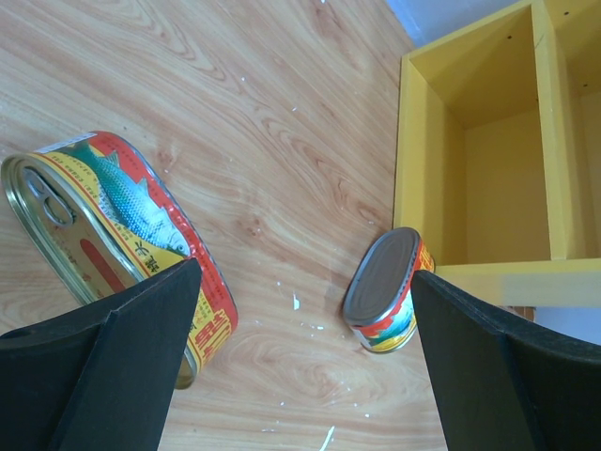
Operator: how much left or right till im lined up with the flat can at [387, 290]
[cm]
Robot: Right 7.9 centimetres.
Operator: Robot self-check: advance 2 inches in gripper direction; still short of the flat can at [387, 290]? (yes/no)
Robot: Yes.
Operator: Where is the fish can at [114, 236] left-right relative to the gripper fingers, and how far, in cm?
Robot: Left 8.8 centimetres.
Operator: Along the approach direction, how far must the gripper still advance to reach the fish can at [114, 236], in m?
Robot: 0.021 metres.
